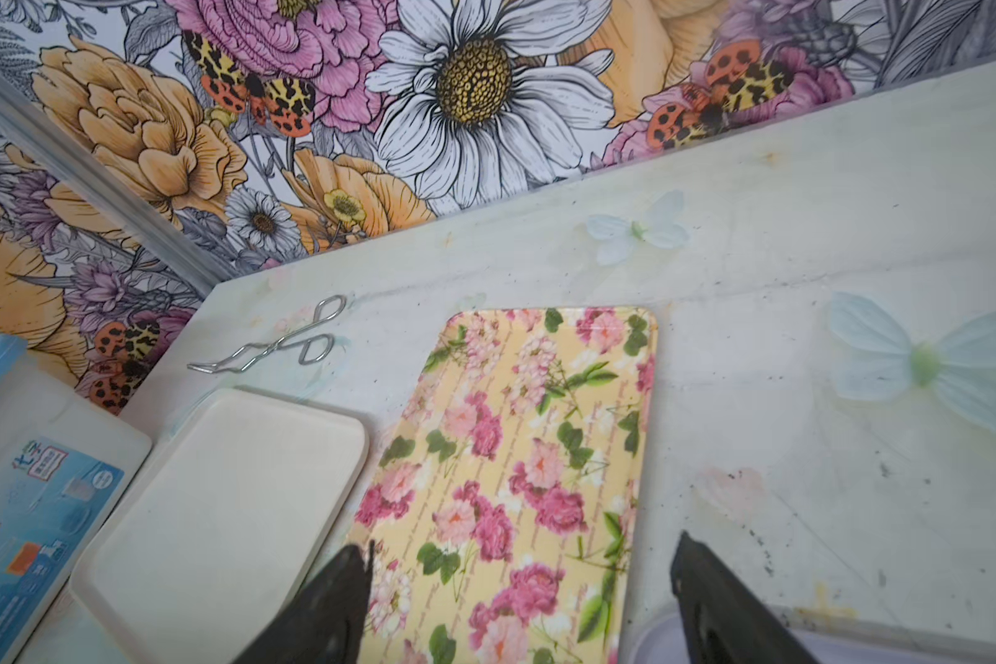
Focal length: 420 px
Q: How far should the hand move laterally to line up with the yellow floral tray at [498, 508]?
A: 1.9 cm to the left.
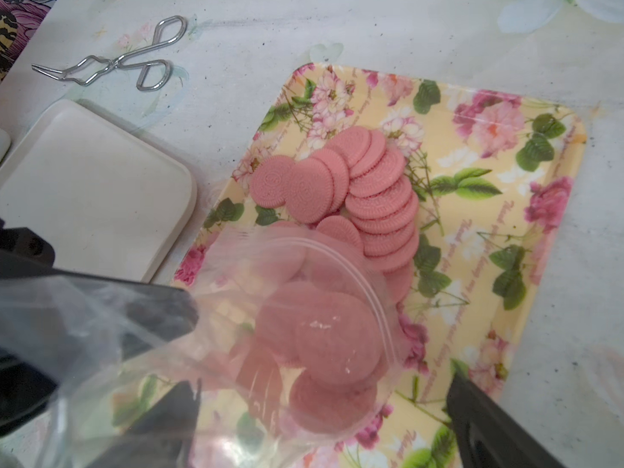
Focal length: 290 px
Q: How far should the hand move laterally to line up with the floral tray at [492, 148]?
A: 11.0 cm to the right.
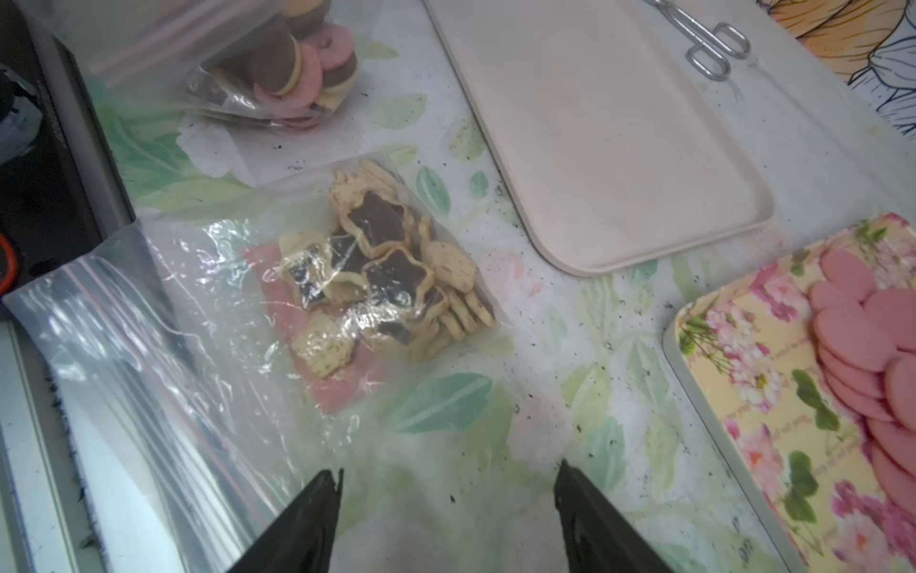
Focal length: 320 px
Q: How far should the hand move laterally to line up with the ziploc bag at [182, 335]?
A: 12.4 cm to the left.
